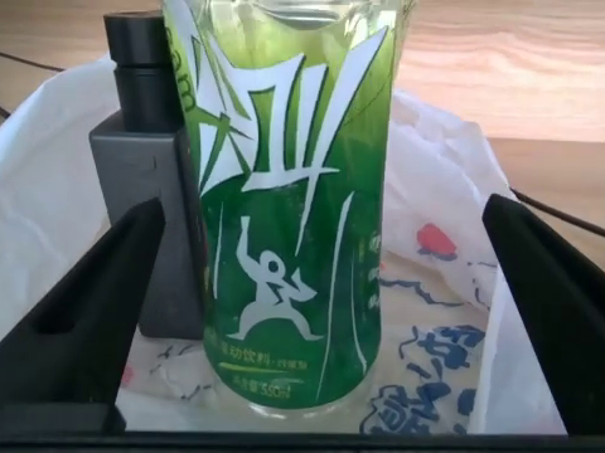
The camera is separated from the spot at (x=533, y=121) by 16 inches.
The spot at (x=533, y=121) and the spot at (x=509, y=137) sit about 1 inch from each other.
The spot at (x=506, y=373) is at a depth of 6 inches.
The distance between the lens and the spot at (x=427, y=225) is 9 inches.
